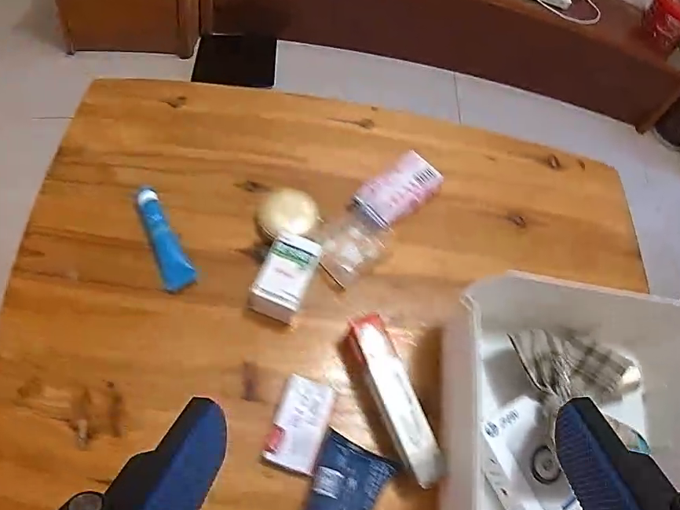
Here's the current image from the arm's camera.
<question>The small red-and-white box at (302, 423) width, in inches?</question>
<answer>1.6in</answer>
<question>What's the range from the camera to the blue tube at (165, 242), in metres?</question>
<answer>0.369m</answer>
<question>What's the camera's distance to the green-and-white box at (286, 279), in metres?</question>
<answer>0.364m</answer>
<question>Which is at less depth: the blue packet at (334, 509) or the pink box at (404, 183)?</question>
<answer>the blue packet</answer>
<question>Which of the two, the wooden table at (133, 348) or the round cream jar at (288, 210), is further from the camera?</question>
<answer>the round cream jar</answer>
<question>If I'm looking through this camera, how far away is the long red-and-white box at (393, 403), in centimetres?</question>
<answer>34.5cm</answer>
